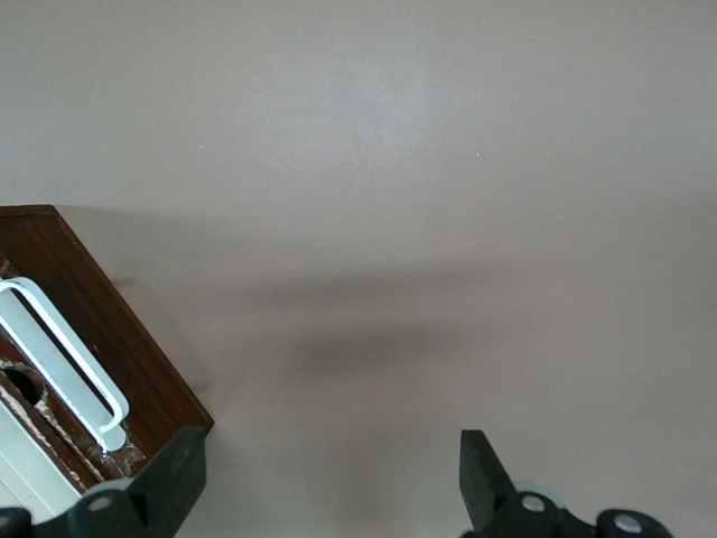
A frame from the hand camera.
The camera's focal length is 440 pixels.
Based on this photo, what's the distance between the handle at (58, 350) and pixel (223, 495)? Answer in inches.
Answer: They're about 14.3 in apart.
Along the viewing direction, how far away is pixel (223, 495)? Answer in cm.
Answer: Approximately 65.2 cm.
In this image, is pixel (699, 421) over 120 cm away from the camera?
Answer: no
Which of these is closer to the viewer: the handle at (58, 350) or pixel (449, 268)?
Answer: The handle at (58, 350) is closest.
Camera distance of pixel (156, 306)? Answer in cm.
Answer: Close to 58.0 cm.
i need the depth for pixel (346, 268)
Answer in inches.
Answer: Maybe 22.4 in.
